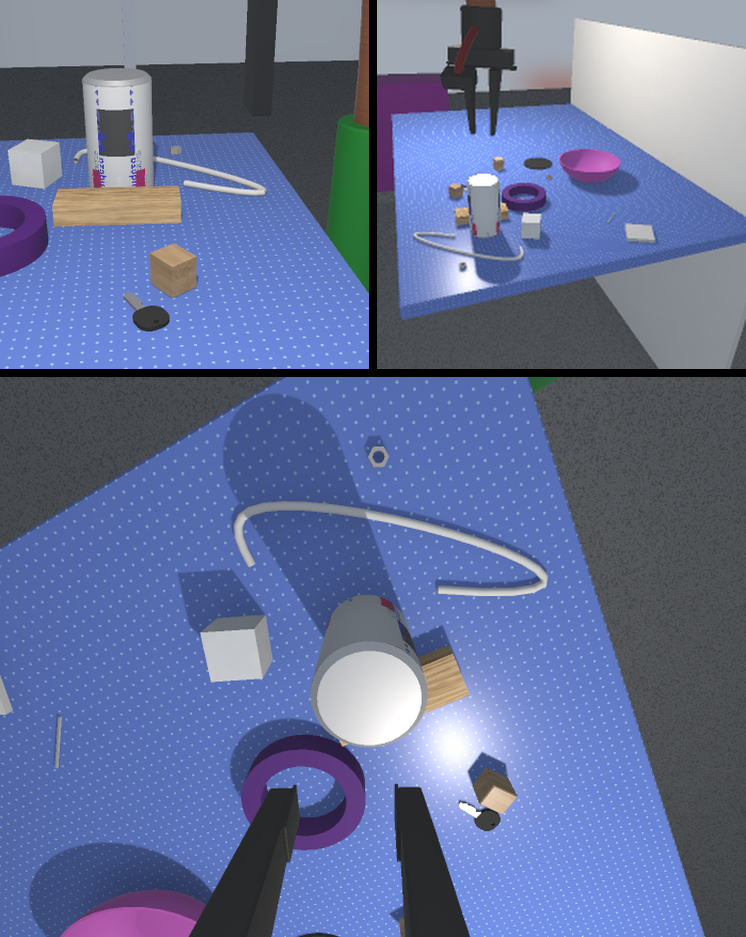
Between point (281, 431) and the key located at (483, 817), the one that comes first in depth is point (281, 431).
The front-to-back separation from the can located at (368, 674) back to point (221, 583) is 4.0 inches.
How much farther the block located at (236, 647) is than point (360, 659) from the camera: 3.3 inches.
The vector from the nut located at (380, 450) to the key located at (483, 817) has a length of 13.3 inches.
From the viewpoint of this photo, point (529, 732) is 15.2 inches away.
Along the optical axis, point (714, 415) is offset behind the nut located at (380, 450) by 26.2 inches.
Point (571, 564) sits 13.2 inches from the camera.
